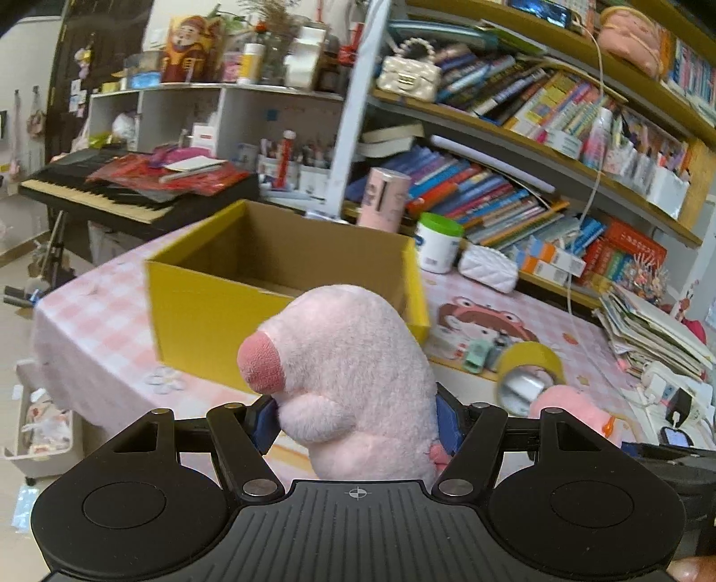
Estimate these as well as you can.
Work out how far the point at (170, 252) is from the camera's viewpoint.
27 cm
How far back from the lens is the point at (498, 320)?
56 cm
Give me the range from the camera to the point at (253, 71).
71 cm
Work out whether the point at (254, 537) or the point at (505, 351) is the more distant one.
the point at (505, 351)
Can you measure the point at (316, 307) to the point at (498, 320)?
51 cm
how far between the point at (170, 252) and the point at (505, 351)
38 cm
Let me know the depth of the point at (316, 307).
12 cm
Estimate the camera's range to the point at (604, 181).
56 cm
